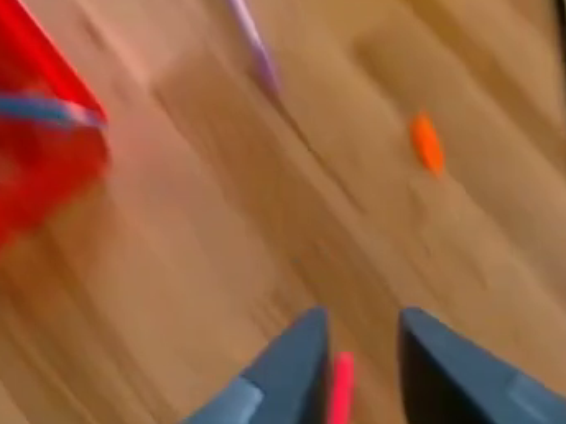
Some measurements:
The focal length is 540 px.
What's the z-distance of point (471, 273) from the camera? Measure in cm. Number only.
24.6
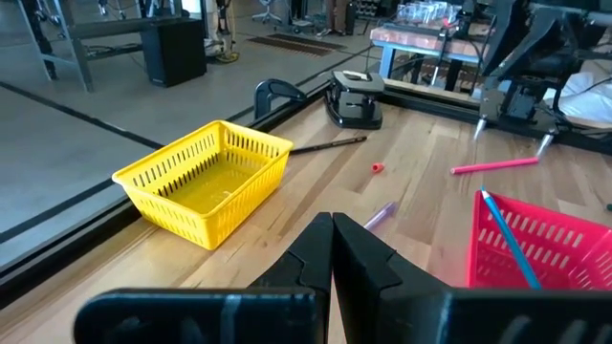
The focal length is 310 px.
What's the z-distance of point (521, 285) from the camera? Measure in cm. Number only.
27.4
